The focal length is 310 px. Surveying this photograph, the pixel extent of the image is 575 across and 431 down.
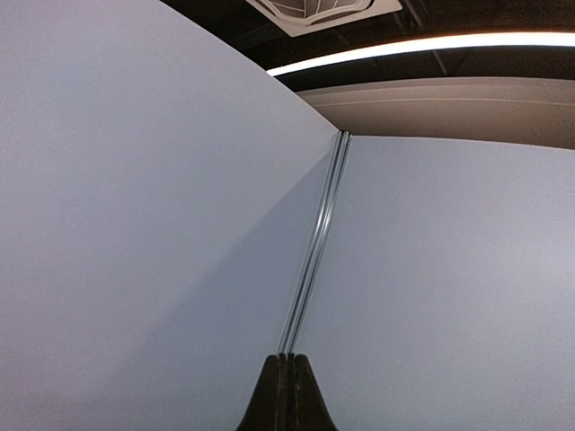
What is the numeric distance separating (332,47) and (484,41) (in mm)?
1481

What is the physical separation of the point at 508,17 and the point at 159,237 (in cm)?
257.3

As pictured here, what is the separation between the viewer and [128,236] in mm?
476

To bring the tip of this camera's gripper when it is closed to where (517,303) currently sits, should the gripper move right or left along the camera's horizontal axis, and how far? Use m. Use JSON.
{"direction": "right", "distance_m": 0.468}

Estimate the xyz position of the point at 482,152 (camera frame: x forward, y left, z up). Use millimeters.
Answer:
(594, -453, 136)

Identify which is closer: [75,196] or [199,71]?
[75,196]

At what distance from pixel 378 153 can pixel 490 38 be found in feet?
4.368

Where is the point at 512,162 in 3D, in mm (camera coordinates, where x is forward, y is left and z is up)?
(543, -502, 108)

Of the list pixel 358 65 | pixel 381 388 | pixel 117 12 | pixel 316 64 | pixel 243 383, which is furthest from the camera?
pixel 358 65

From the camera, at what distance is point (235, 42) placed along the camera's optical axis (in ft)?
9.821

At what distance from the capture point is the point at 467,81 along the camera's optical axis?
6.035 feet

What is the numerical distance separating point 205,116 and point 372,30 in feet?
7.523

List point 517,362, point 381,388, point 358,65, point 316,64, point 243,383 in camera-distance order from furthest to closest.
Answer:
point 358,65 > point 316,64 > point 243,383 > point 381,388 > point 517,362

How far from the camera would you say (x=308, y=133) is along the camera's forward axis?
75.9 cm

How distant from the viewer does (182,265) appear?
22.02 inches

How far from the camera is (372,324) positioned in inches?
26.63

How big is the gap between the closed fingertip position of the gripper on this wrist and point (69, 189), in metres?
0.456

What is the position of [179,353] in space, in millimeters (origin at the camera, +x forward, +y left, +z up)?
(572, 223, -298)

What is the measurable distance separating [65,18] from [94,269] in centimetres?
41.5

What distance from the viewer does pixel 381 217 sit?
734 mm

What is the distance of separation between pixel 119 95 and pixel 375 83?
7.925 ft

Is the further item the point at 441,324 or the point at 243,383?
the point at 243,383

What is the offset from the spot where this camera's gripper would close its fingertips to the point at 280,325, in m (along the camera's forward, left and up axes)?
(0.698, 0.012, -0.256)

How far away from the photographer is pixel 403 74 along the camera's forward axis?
7.566 feet

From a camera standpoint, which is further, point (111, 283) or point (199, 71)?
point (199, 71)

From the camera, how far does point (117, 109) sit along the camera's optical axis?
42.7 centimetres

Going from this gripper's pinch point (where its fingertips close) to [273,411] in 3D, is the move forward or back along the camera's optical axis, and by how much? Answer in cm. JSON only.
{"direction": "back", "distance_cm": 3.1}
